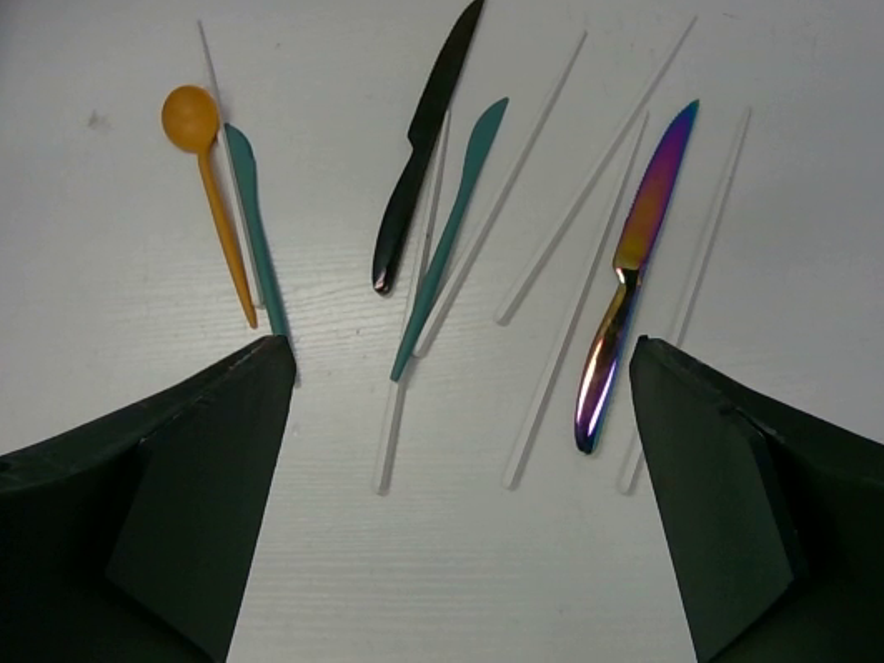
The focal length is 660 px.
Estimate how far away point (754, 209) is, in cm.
36.2
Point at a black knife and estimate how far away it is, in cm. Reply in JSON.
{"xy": [423, 130], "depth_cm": 41.1}
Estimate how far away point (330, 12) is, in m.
0.458
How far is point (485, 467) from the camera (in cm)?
34.1
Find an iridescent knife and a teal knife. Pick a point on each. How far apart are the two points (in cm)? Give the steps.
Iridescent knife: at (638, 239), depth ~ 36.3 cm
Teal knife: at (486, 129), depth ~ 40.7 cm
Difference in the image plane ~ 10.7 cm
Depth difference = 40.7 - 36.3 = 4.4 cm
Total distance = sqrt(difference in the image plane**2 + depth difference**2) = sqrt(10.7**2 + 4.4**2) = 11.6 cm
